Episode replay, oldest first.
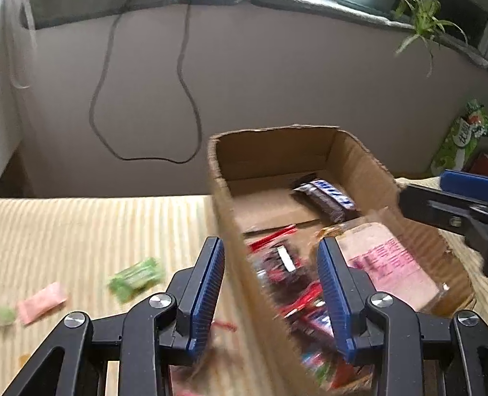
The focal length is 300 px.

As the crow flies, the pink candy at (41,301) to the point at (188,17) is 47 centimetres.
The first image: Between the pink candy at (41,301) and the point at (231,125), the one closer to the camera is the pink candy at (41,301).
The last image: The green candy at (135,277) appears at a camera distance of 23 centimetres.
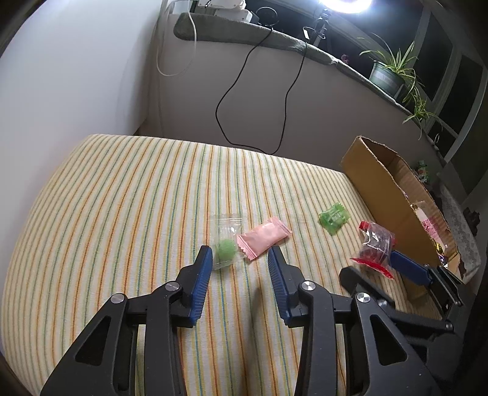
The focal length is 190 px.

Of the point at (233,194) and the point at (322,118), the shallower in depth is the point at (233,194).
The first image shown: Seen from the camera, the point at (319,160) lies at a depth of 36 centimetres.
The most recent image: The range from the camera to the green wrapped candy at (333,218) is 18 centimetres.
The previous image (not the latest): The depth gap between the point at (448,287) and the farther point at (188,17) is 22 centimetres.
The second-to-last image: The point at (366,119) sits 66 centimetres from the camera.
